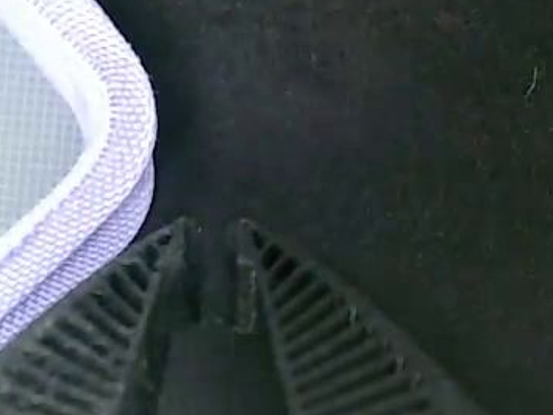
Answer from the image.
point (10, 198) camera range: 17.6 cm
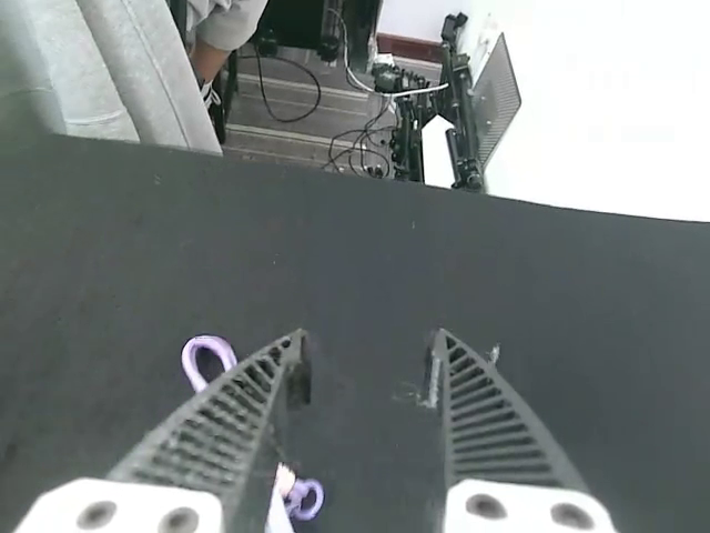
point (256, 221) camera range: 41.9 cm
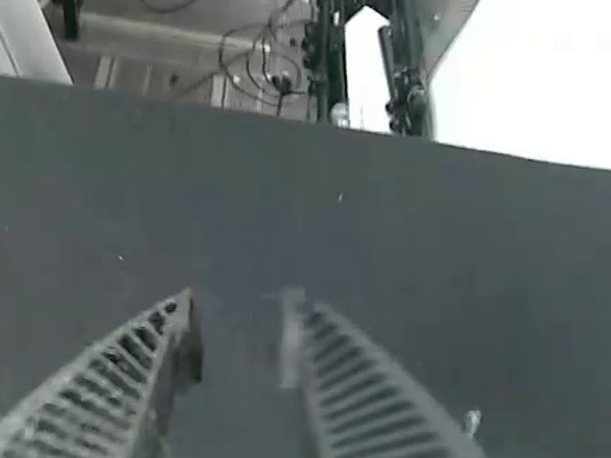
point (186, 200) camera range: 33.5 cm
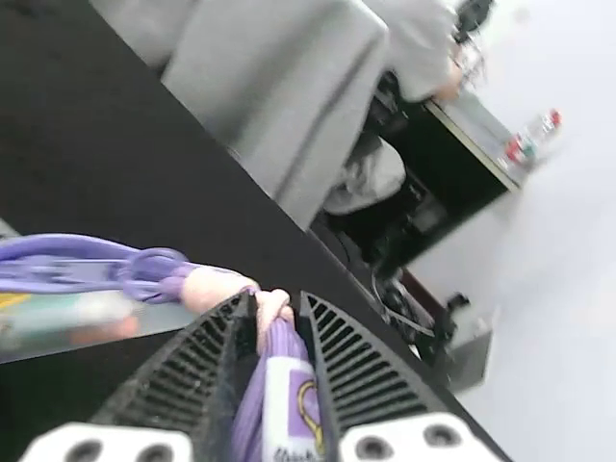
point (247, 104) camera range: 68.7 cm
